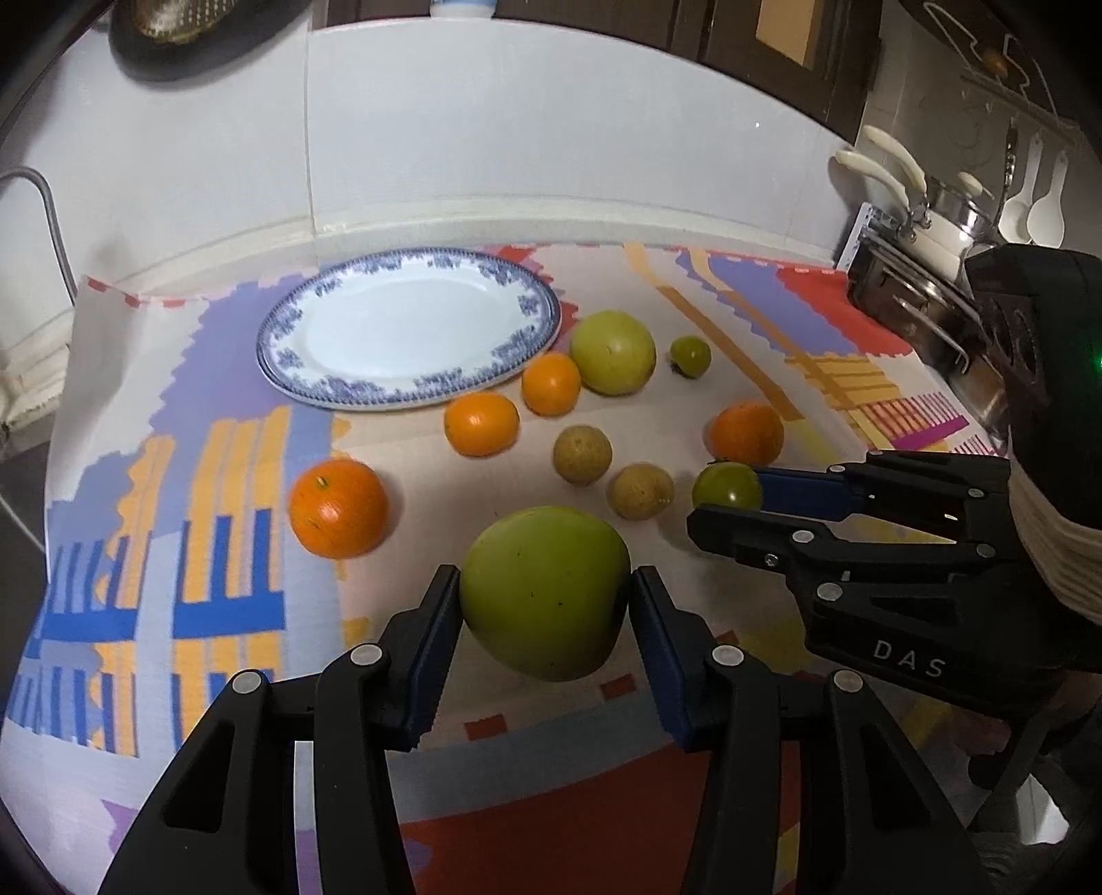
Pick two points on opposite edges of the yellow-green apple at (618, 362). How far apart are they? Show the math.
True size: about 5.1 cm
Endpoints: (594, 313), (633, 393)
Size in pixels = sqrt((633 - 594)^2 + (393 - 313)^2) = 89 px
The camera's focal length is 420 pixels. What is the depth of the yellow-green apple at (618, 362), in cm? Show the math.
Depth = focal length * true size / size in pixels = 420 * 5.1 / 89 = 24.1 cm
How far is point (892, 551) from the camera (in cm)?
8.6
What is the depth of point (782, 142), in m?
0.345
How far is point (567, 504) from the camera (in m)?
0.193
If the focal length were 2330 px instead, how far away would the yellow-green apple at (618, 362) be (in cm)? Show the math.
Depth = focal length * true size / size in pixels = 2330 * 5.1 / 89 = 133.5 cm
